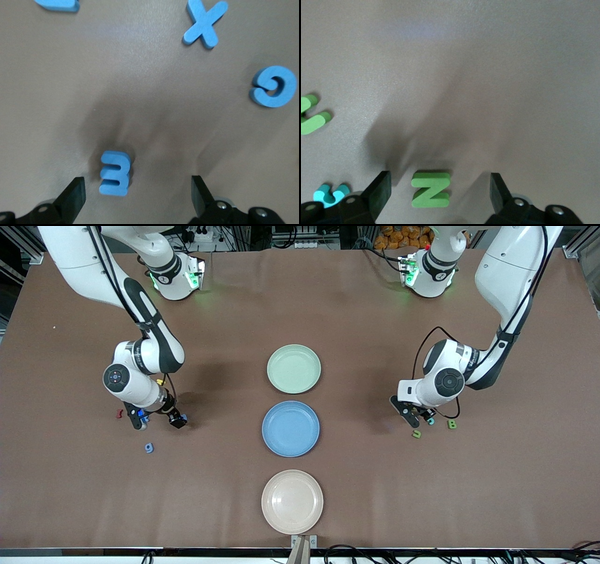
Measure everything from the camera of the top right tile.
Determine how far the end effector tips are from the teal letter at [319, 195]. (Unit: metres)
Around 0.097 m.
